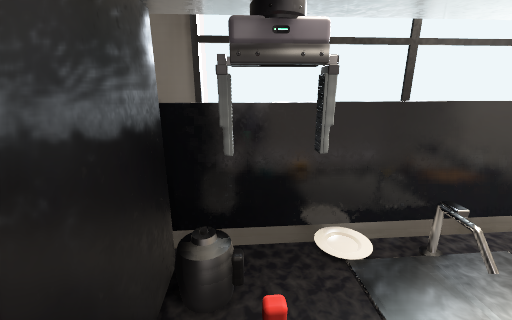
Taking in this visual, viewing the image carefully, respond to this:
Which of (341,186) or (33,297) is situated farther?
(341,186)

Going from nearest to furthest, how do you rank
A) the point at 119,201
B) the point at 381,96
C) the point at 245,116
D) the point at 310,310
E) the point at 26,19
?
1. the point at 26,19
2. the point at 119,201
3. the point at 310,310
4. the point at 245,116
5. the point at 381,96

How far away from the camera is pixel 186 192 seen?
1.152 meters

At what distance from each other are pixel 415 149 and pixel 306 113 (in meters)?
0.573

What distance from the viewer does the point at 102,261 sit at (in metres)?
0.482

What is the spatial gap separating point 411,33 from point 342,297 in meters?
1.237

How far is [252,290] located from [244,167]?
507 mm

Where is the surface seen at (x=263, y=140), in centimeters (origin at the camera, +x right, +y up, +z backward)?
(3.4, 8.9, -111.3)

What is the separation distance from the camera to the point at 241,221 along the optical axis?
1.215 metres

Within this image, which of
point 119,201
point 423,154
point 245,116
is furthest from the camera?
point 423,154

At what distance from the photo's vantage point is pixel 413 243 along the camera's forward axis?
45.72 inches

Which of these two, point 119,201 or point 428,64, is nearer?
point 119,201

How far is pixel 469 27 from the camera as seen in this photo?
1.217 m

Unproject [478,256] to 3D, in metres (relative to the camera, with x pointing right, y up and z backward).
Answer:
(0.949, -0.412, -1.046)

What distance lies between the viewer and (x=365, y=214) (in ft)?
4.130

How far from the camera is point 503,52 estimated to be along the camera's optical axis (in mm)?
1264

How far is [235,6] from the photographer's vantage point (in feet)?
2.483

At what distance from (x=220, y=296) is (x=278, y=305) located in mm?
482

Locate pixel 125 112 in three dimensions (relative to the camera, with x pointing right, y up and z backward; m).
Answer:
(-0.318, 0.116, -0.597)

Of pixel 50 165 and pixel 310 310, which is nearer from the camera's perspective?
pixel 50 165

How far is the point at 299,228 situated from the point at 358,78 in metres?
0.893

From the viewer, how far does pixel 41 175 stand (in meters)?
0.338

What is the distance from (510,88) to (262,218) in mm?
1502
